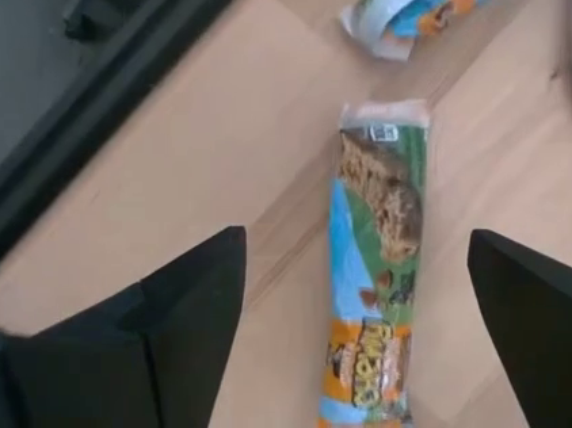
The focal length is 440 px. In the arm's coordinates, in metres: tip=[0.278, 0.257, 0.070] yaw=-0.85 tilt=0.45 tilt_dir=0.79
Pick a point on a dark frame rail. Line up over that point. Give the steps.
Dark frame rail: pixel (88, 117)
Spot straight below the gripper: (351, 246)
Error right in the picture ≈ -0.113 m
Error up in the picture ≈ 0.054 m
Picture right, in the arm's axes = (cos(yaw), sin(yaw)) = (cos(-0.85), sin(-0.85)) = (0.660, -0.751)
Picture up, in the arm's axes = (-sin(yaw), cos(yaw)) = (0.751, 0.660)
Move = error right × picture right + error up × picture up = -0.113 × (0.660, -0.751) + 0.054 × (0.751, 0.660) = (-0.034, 0.121) m
Target = tip + move = (0.278, 0.257) + (-0.034, 0.121) = (0.244, 0.378) m
Distance to move = √((-0.034)² + 0.121²) = 0.126 m
Lined up before moving (within 0.02 m)? 0.126 ≥ 0.02, so no
